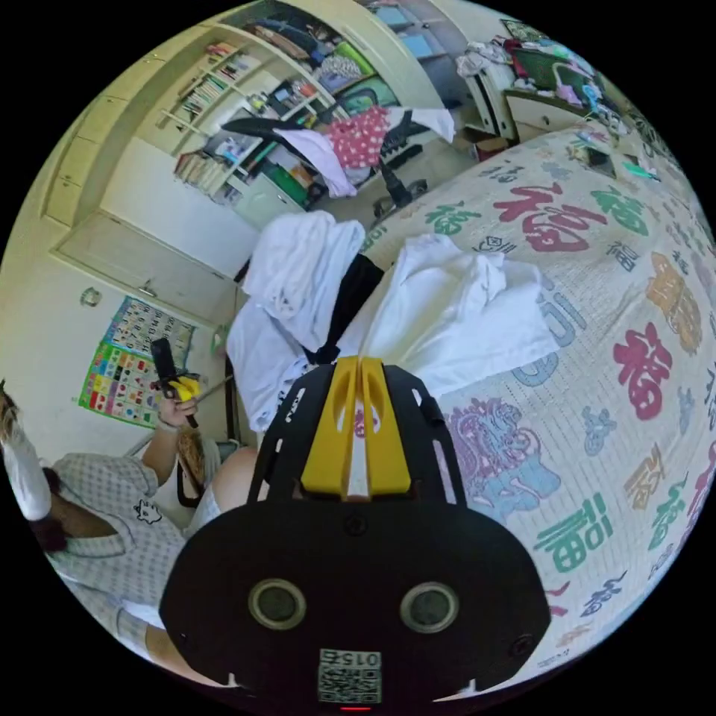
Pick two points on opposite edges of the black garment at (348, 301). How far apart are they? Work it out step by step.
Physical size ≈ 18.4 cm
Opposite edges: (313, 364), (371, 262)
Size in the image = √((371 - 313)² + (364 - 262)²) = 117 px
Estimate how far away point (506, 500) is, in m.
0.171
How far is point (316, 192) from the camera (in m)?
1.689
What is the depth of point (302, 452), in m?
0.069
